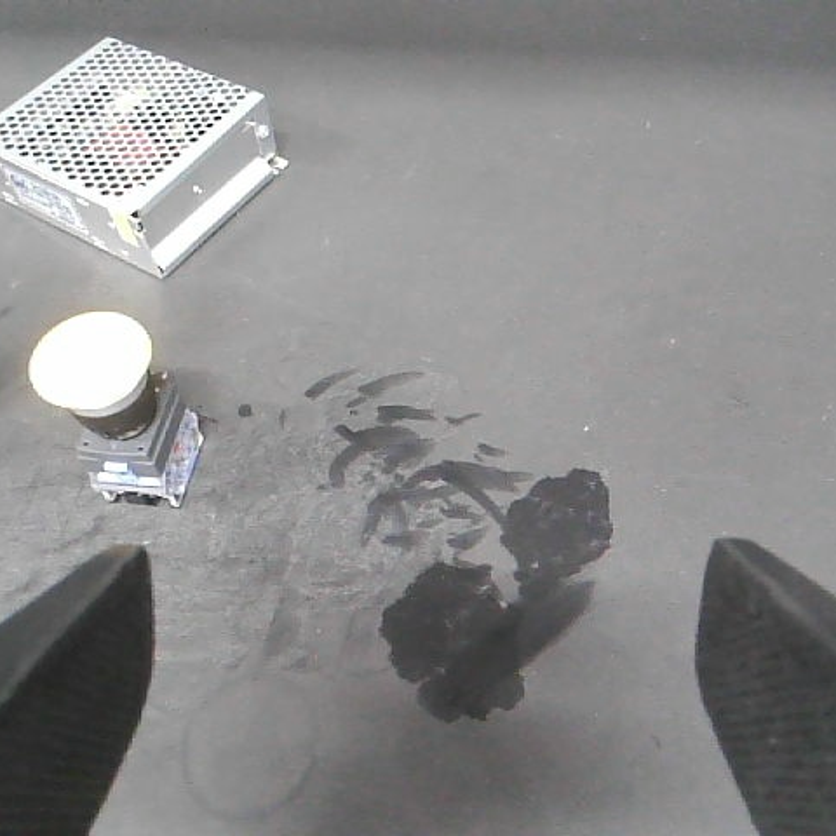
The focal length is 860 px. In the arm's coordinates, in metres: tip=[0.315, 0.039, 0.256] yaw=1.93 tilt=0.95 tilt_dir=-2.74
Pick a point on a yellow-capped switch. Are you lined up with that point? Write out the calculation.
Yellow-capped switch: pixel (119, 404)
Where the gripper would land if lowered vertically: (451, 807)
Error right in the image: about -0.109 m
Error up in the image: about 0.114 m
Image right, in the arm's axes = (cos(yaw), sin(yaw)) = (cos(1.93), sin(1.93)) = (-0.352, 0.936)
Image up, in the arm's axes = (-sin(yaw), cos(yaw)) = (-0.936, -0.352)
Move = error right * image right + error up * image up = -0.109 * (-0.352, 0.936) + 0.114 * (-0.936, -0.352) = (-0.068, -0.142) m
Goal = tip + move = (0.315, 0.039) + (-0.068, -0.142) = (0.247, -0.103) m
Distance to move = sqrt((-0.068)^2 + (-0.142)^2) = 0.157 m
Lined up (within 0.02 m)? 0.157 >= 0.02, so no
